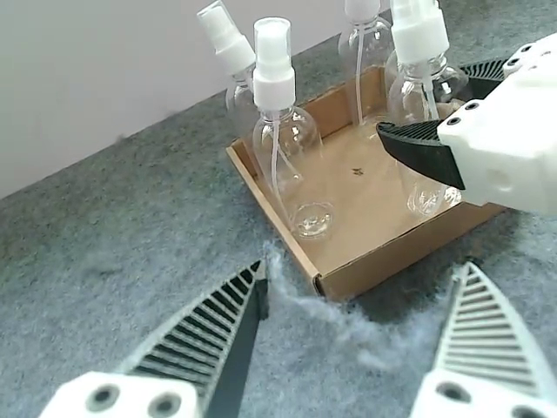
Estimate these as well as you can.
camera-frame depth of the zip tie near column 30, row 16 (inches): Not in frame.
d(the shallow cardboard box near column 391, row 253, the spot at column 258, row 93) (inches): 5
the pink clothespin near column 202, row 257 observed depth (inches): Not in view.
